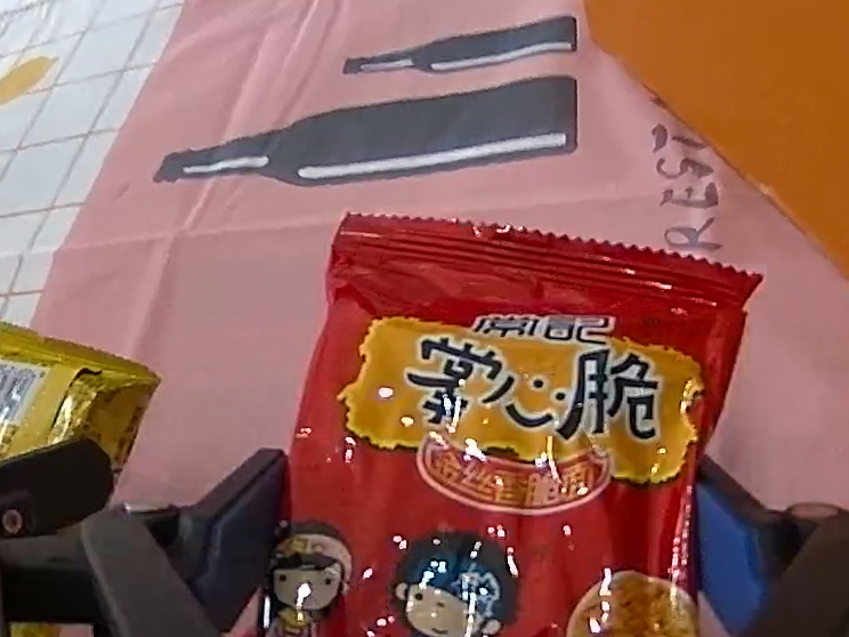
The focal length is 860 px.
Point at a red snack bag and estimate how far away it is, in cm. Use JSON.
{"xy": [510, 404], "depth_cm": 13.2}
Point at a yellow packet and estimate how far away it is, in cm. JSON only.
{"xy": [29, 394], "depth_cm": 18.5}
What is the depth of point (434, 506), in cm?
12.3
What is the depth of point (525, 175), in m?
0.29
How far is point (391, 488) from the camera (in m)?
0.13
